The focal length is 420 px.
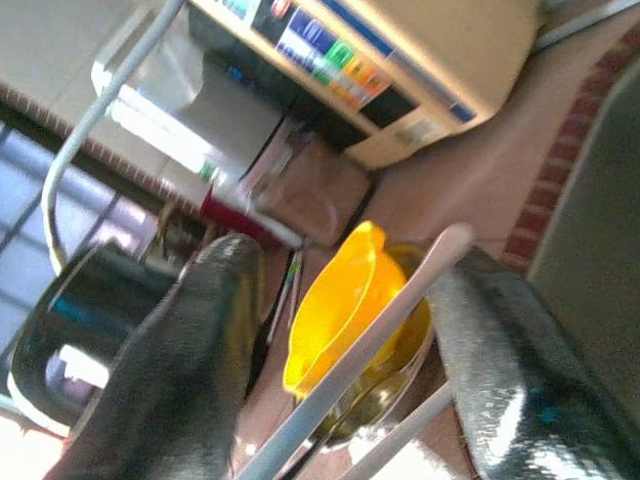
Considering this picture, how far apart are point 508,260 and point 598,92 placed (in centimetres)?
13.9

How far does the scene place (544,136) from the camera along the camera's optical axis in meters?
0.301

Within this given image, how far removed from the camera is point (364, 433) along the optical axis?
232 mm

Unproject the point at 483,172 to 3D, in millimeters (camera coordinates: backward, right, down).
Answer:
(-340, 136, -57)

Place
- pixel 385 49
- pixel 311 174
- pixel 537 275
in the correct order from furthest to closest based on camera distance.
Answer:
pixel 311 174 > pixel 385 49 > pixel 537 275

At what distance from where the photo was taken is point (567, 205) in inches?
10.64

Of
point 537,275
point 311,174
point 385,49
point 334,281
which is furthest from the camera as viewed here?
point 311,174

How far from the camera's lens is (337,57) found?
1.160 feet

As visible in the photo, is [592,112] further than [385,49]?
No

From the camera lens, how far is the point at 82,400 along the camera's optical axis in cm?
49.2

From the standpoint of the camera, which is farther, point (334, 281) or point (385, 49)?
point (334, 281)

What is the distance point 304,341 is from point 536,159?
22.6cm

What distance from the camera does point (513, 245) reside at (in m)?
0.270

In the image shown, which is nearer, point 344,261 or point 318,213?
point 344,261

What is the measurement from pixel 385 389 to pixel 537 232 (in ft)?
0.466

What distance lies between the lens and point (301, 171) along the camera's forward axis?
490mm

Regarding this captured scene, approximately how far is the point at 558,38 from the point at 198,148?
405 mm

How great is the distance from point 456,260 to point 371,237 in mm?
242

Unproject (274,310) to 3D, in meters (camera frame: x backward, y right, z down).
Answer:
(-0.590, -0.066, 0.101)

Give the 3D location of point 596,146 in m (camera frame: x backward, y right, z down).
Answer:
(-0.279, 0.190, -0.064)

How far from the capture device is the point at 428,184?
411mm

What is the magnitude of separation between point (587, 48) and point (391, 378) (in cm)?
29.0

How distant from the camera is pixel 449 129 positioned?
0.364 meters
